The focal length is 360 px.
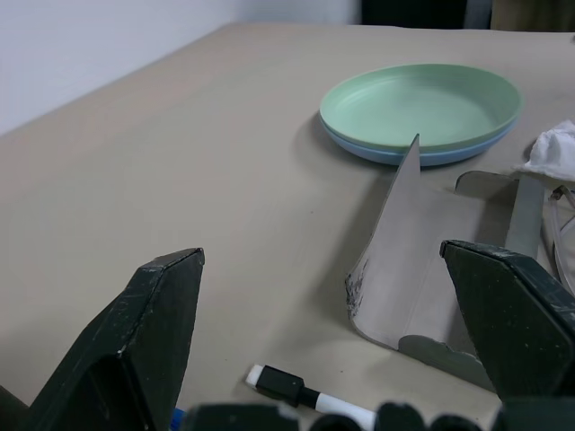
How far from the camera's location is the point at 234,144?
38.6 cm

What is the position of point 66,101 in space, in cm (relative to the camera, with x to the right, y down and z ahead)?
(-36.1, -19.2, 57.3)

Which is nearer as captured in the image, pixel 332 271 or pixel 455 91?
pixel 332 271

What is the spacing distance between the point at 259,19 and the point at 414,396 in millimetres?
906

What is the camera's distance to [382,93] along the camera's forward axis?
41.2 centimetres

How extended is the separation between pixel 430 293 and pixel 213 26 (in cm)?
76.4

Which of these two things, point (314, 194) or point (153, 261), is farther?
point (314, 194)

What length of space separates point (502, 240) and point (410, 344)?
109 millimetres

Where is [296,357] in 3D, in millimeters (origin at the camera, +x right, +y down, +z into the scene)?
(5, 83, 210)

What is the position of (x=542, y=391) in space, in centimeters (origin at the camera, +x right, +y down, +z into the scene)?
(4.7, 3.2, 6.4)

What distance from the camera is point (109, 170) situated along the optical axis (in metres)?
0.380

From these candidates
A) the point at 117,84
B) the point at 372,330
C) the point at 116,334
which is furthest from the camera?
the point at 117,84

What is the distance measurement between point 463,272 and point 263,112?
0.371 meters

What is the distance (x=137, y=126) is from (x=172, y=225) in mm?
209

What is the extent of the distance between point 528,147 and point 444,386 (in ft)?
0.798

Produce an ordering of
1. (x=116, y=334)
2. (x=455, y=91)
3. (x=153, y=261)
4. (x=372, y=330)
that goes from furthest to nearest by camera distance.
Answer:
(x=455, y=91)
(x=372, y=330)
(x=153, y=261)
(x=116, y=334)

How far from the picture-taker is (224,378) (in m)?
0.206

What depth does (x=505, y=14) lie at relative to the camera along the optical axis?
96.0cm

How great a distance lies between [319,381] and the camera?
19.8cm

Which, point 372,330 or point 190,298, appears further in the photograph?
point 372,330

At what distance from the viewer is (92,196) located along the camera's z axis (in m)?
0.350

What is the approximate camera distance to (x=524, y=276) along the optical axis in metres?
0.071

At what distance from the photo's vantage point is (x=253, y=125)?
0.410m
